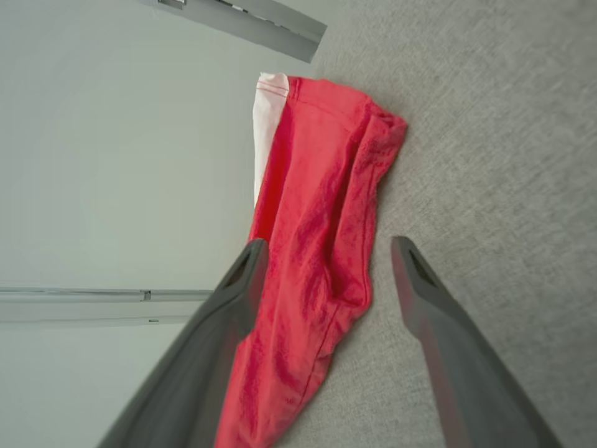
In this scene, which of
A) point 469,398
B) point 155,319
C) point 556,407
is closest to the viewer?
point 469,398

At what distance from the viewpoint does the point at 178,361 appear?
67 mm

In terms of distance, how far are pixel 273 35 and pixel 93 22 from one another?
0.944 feet

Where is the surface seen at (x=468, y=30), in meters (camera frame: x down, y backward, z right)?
(-0.081, -0.121, 0.071)

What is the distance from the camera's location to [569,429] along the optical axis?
0.247 feet

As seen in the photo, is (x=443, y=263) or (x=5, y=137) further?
(x=5, y=137)

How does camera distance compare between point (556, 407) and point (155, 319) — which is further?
point (155, 319)

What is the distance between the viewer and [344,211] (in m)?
0.149

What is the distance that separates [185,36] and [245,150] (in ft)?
0.874

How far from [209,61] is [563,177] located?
0.605 metres

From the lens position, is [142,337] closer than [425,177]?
No

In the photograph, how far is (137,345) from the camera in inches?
42.80

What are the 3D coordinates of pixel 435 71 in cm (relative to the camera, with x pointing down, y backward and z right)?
(-7.0, -13.5, 6.3)

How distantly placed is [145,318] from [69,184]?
58.7 centimetres

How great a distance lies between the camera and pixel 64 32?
497 millimetres

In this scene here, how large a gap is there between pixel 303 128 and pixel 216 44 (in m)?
0.429

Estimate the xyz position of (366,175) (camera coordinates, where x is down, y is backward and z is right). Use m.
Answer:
(-0.023, -0.146, 0.033)

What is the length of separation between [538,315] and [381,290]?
0.068 m

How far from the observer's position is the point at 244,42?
542 mm

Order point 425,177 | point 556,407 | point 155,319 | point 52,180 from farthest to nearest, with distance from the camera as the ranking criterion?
point 155,319 > point 52,180 > point 425,177 > point 556,407

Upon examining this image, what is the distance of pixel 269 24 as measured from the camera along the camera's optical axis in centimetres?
52.2

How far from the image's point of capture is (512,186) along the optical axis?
0.097m

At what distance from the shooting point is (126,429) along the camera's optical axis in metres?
0.055
